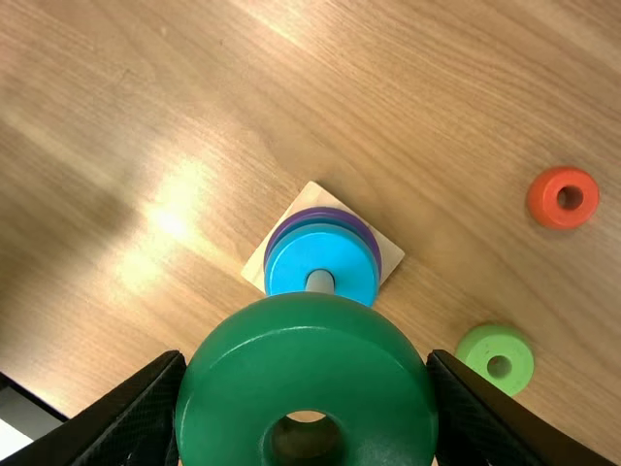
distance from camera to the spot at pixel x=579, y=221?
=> Approximately 25.2 cm
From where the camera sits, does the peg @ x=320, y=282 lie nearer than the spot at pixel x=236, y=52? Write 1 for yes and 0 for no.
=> 1
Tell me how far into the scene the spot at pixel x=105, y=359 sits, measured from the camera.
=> Approximately 29.7 cm
